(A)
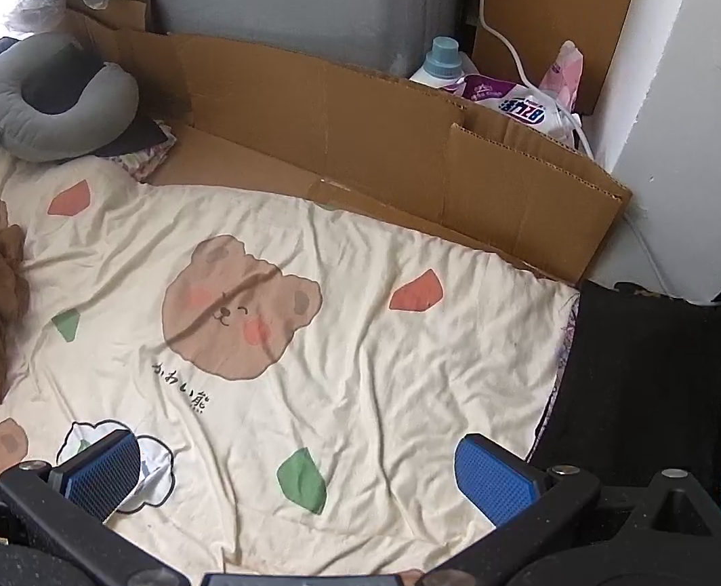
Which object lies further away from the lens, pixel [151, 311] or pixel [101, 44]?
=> pixel [101, 44]
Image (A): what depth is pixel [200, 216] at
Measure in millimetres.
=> 771
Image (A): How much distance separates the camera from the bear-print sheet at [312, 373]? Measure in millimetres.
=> 638
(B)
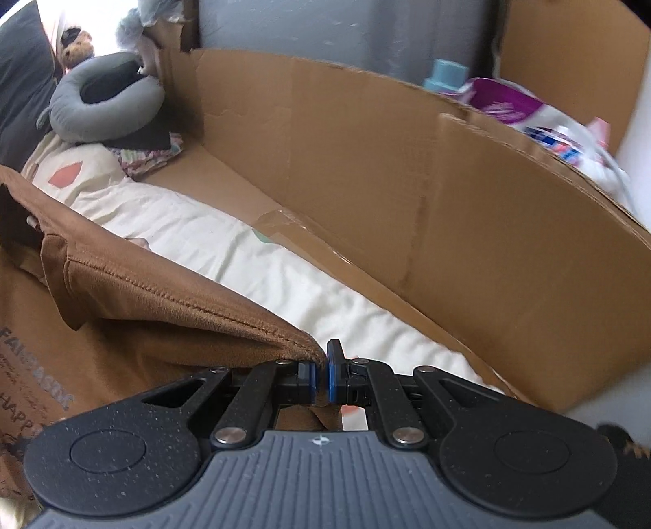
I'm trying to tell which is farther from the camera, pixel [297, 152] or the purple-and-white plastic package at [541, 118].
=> pixel [297, 152]
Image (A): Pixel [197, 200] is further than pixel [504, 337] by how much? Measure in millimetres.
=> 128
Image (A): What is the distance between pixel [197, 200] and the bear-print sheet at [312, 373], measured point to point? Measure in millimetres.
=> 361
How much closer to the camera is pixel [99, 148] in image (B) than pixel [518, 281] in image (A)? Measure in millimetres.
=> 268
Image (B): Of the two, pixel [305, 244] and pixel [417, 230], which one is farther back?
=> pixel [305, 244]
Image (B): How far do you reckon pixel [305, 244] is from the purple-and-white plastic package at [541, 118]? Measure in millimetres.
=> 310
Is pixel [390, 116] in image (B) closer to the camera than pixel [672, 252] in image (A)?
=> Yes
